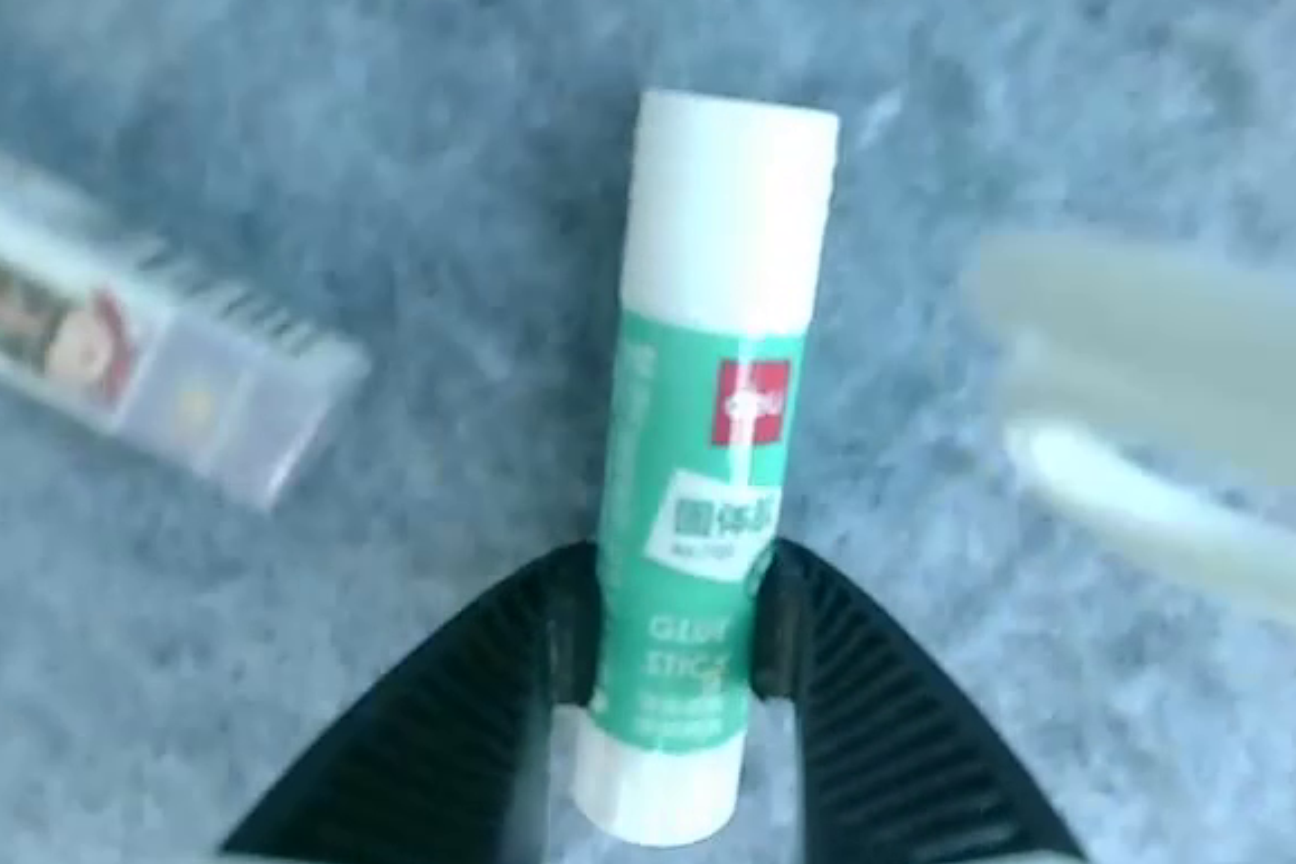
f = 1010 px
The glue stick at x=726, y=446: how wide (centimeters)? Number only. 1.9
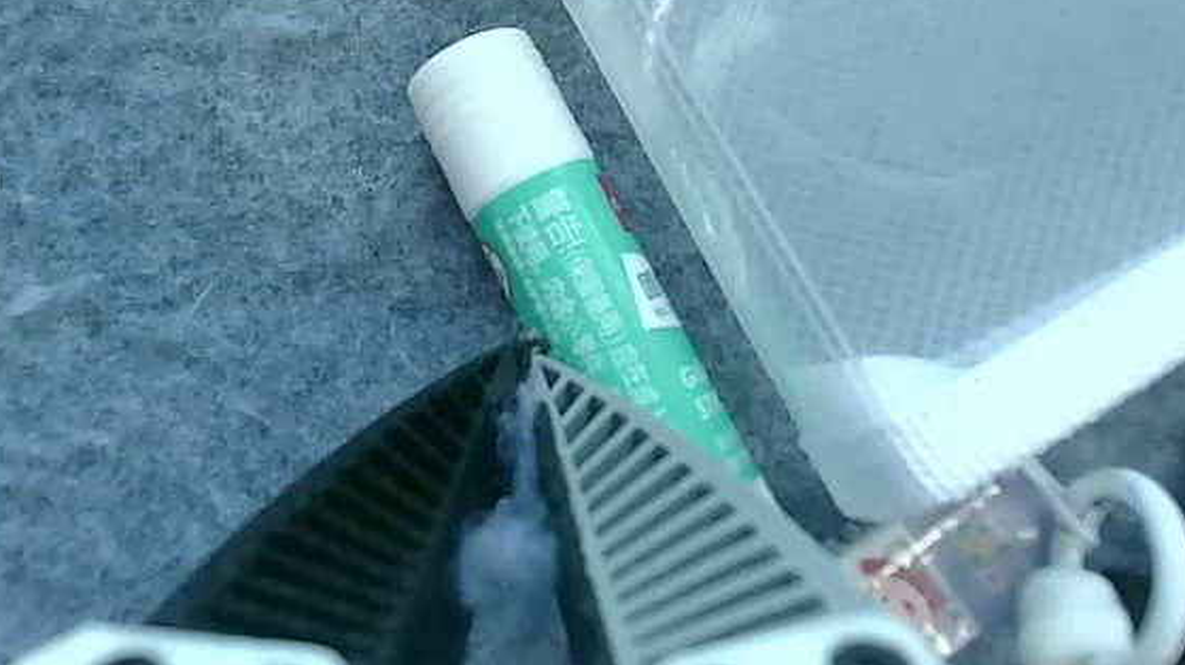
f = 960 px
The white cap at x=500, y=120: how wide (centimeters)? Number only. 2.0
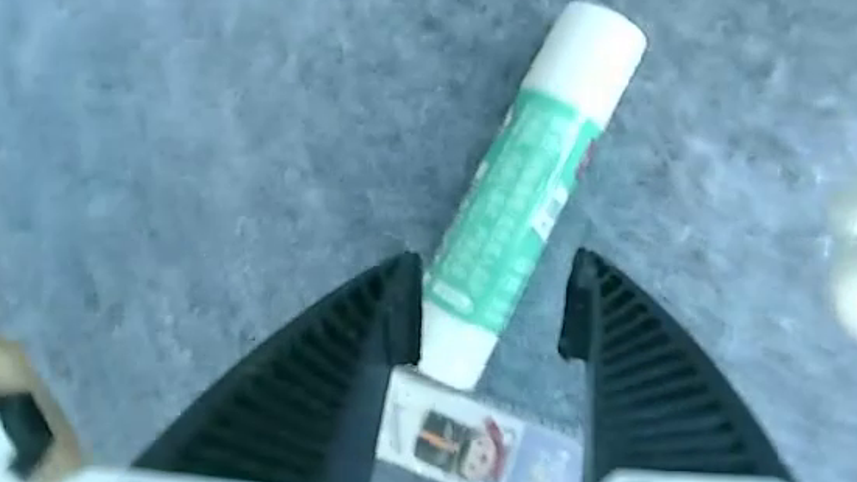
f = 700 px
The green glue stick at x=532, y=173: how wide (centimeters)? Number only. 1.9
